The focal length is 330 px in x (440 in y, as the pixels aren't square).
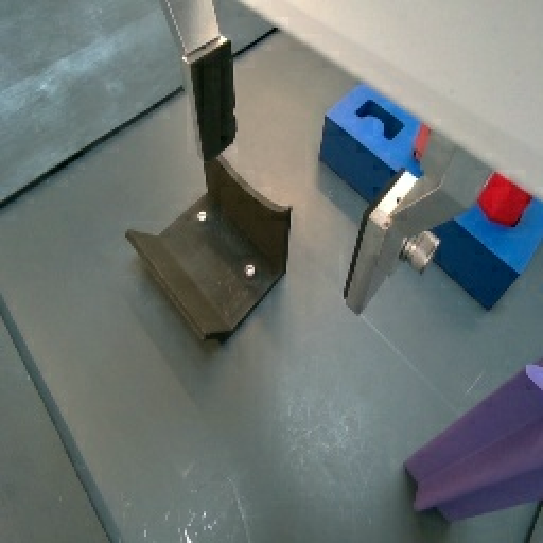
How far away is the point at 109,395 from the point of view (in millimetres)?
287

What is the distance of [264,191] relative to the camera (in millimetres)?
393

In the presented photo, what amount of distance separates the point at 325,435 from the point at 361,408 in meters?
0.037

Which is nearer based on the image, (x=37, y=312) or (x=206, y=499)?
(x=206, y=499)

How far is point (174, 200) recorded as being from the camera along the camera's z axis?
0.386 m

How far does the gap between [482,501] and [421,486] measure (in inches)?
2.07

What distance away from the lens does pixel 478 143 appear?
0.068 m

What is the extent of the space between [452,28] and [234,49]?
508 mm

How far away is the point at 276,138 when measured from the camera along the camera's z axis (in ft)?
1.425

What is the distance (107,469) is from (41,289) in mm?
161

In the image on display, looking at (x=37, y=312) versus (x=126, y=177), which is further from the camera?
(x=126, y=177)

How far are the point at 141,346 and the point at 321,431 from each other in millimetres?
172

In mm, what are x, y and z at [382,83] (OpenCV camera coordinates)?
(28, -33, 78)

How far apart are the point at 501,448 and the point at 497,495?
4.2 centimetres

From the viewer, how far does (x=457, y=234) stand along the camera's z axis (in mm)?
317

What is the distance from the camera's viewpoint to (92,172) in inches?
15.90

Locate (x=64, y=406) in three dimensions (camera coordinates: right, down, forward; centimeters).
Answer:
(-17.3, 8.7, 28.2)

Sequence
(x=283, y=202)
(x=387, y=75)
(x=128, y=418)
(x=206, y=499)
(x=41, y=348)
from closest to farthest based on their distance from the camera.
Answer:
(x=387, y=75) < (x=206, y=499) < (x=128, y=418) < (x=41, y=348) < (x=283, y=202)

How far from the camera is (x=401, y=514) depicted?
25.1 centimetres

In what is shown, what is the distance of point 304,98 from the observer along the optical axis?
0.473m

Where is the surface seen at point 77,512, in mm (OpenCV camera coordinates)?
(-134, 129, 234)

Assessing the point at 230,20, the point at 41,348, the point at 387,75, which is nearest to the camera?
the point at 387,75

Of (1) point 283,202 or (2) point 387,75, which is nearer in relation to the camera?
(2) point 387,75
